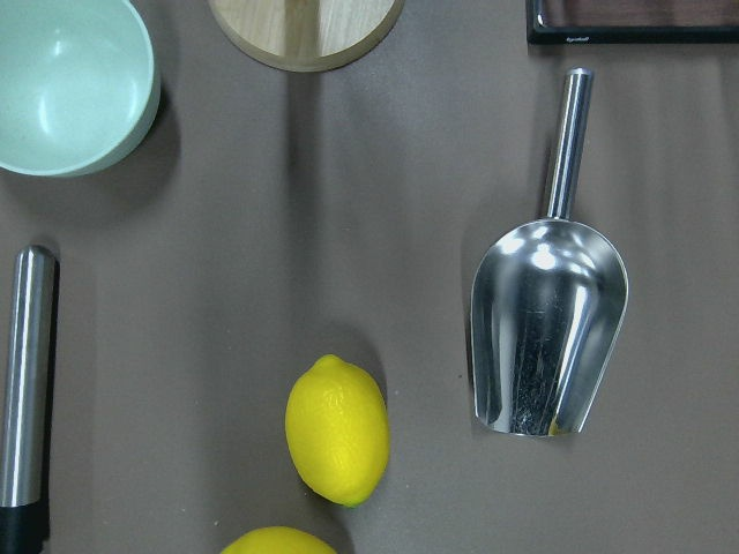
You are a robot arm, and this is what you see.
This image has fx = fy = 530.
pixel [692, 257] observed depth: 37.3 cm
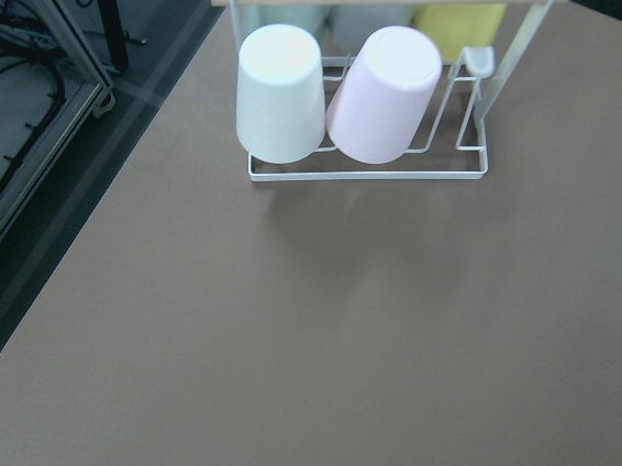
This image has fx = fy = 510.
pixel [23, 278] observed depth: 132.2 cm
